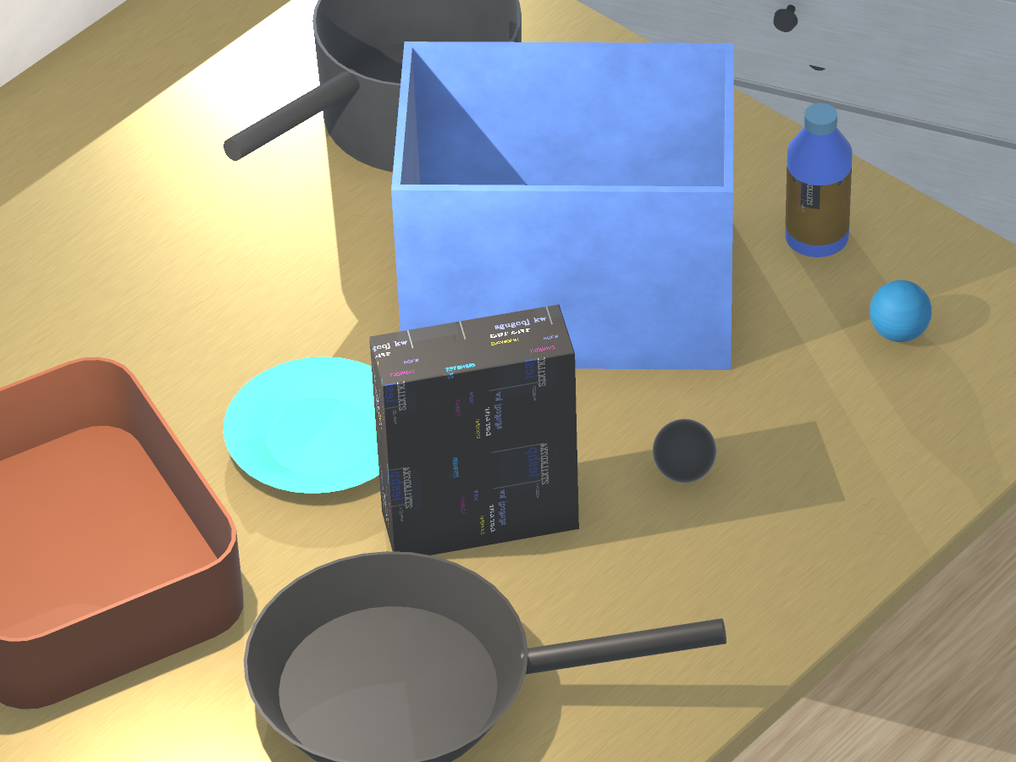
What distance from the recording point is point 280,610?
3.591m

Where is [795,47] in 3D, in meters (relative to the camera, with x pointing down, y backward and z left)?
(-0.375, -4.721, -0.323)

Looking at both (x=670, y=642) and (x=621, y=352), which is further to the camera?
(x=621, y=352)

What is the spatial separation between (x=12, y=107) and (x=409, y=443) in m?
0.746

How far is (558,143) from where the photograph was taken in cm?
390.1

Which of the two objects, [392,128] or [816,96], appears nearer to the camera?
[392,128]

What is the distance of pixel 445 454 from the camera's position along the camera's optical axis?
3.593m

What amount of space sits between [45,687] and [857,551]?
28.14 inches

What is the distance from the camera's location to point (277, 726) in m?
3.497

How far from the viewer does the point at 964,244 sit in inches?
155.09

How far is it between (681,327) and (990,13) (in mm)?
938

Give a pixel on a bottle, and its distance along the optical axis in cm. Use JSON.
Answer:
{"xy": [818, 185], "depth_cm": 386.8}

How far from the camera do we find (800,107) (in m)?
4.968

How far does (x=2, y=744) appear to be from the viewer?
11.617 ft

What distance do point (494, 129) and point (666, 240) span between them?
0.255 meters

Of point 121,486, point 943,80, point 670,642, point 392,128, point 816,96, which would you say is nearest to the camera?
point 670,642

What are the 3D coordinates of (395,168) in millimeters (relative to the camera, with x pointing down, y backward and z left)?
(-188, -3709, 99)

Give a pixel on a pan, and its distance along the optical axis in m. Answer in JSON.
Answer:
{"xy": [409, 658], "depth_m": 3.591}

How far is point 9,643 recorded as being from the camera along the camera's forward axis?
350.8 cm
